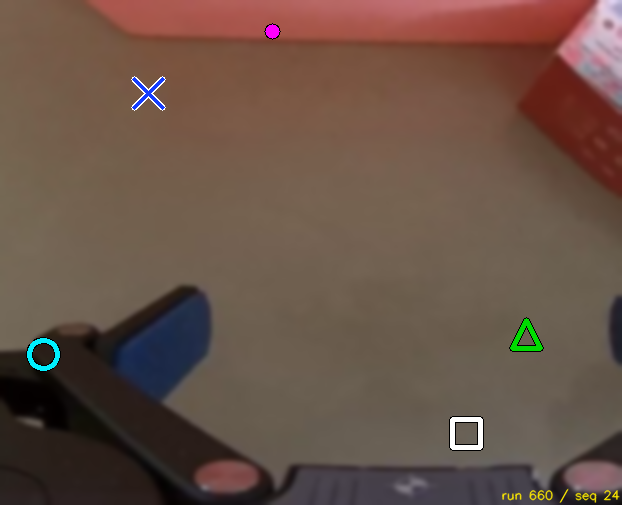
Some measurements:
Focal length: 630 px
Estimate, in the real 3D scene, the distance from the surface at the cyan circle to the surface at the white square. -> Approx. 22.4 cm
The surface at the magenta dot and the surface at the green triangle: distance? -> Approx. 18.5 cm
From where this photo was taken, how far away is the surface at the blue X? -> Approx. 30.4 cm
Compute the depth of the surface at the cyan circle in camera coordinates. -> Approx. 9.2 cm
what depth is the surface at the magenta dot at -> Approx. 28.6 cm
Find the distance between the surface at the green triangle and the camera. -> Approx. 27.4 cm
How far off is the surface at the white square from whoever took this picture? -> Approx. 27.5 cm
